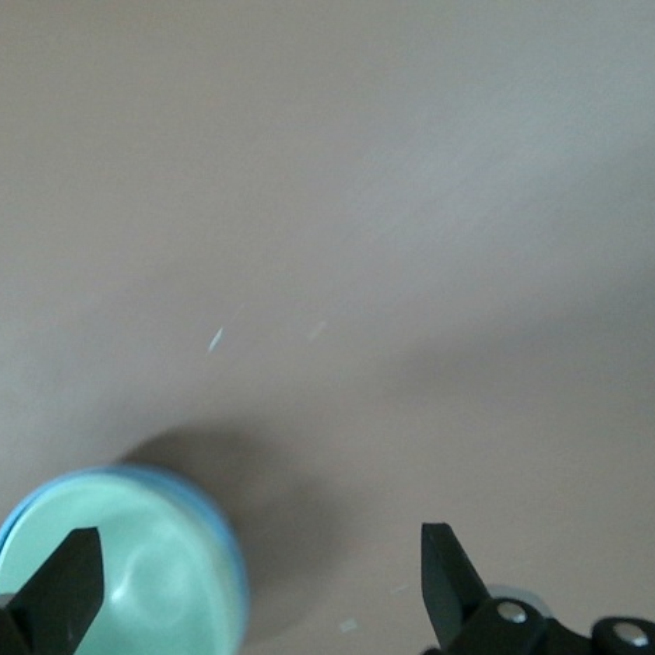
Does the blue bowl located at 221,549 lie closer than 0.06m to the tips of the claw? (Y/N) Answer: N
